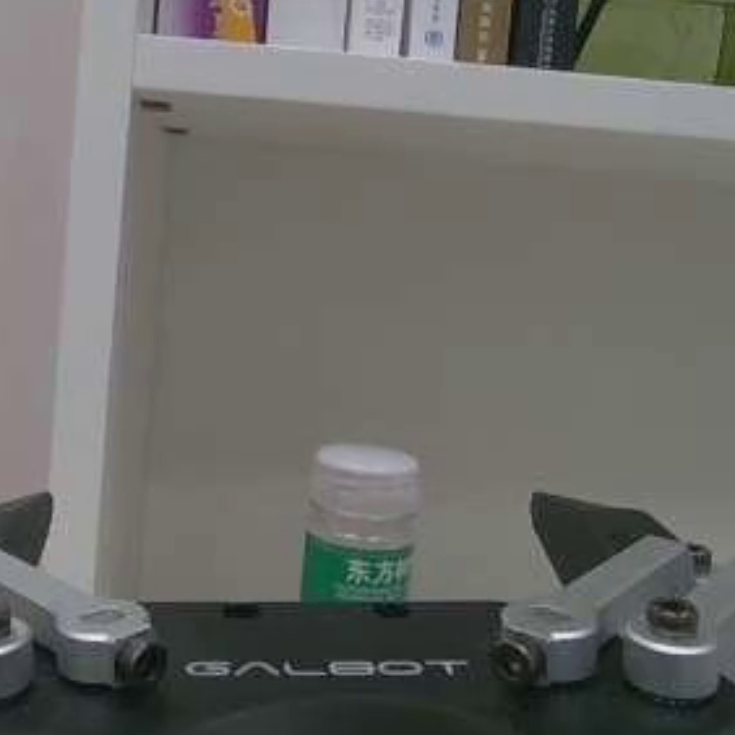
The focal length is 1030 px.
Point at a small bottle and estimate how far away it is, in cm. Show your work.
Position in the image: (368, 486)
Edge pixels: (309, 521), (416, 530)
Size in pixels = √((416 − 309)² + (530 − 521)²) = 107 px
Actual size ≈ 3.8 cm
Depth = focal length × actual size / size in pixels = 1030 × 3.8 / 107 = 36.6 cm
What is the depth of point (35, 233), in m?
0.589
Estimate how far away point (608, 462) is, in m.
0.590
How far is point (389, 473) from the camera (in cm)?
36.9
